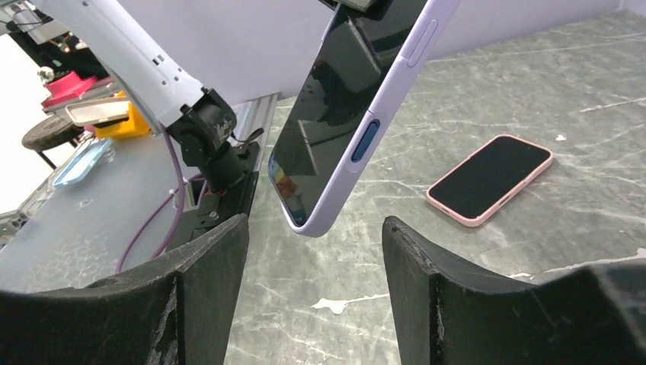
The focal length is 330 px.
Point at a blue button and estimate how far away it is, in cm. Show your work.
Position in the image: (371, 131)
Edge pixels: (354, 161), (377, 119)
Size in the image = sqrt((377 - 354)^2 + (161 - 119)^2) = 48 px
True size: about 1.9 cm
Distance from the camera = focal length * true size / size in the image = 330 * 1.9 / 48 = 13.1 cm
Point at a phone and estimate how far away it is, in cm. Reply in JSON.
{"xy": [501, 167], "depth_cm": 39.9}
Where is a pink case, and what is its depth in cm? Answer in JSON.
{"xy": [467, 222], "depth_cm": 35.9}
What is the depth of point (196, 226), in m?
0.483
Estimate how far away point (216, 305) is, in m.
0.107
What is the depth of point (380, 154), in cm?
50.1
